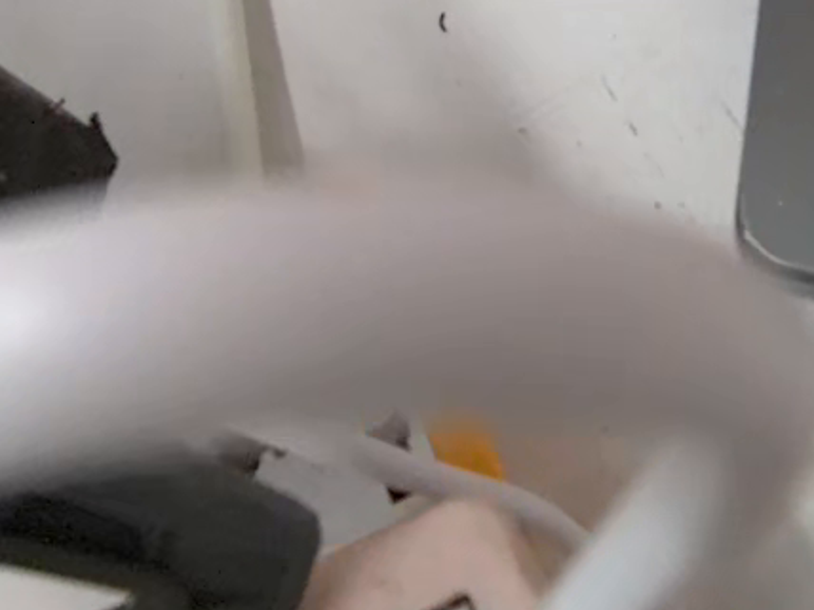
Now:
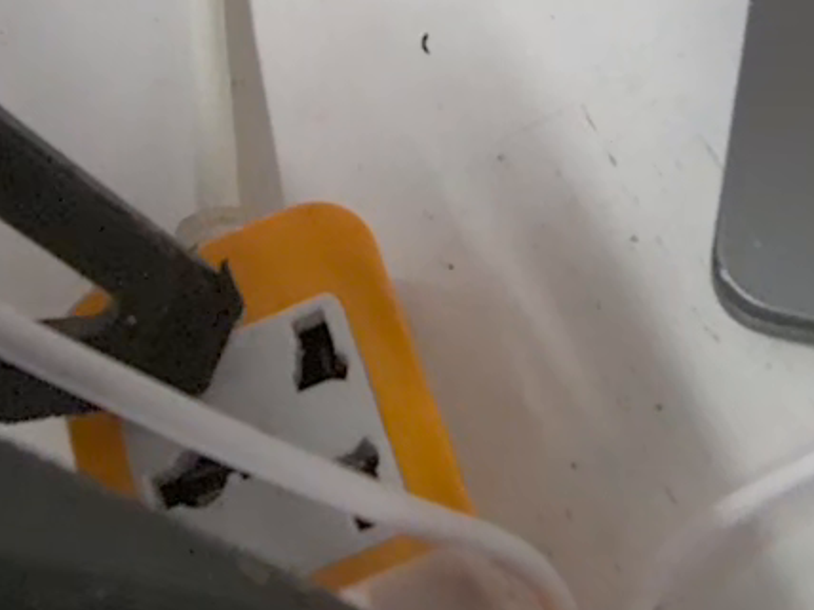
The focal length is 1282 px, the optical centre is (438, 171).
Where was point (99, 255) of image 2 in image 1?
moved
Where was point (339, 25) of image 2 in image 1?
[357, 8]
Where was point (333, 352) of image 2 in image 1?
moved
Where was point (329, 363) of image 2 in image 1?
moved
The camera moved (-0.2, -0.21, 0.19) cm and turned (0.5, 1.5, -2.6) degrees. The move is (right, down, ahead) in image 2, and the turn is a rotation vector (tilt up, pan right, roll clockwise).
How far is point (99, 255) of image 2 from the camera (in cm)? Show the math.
Match in image 1: it moved, so can't triangulate
Depth by eye ≈ 14.9 cm
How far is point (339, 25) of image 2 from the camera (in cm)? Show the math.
Match in image 1: (357, 8)
Lens distortion: small, but non-square pixels can throw off triangulation
Depth by eye ≈ 23.4 cm
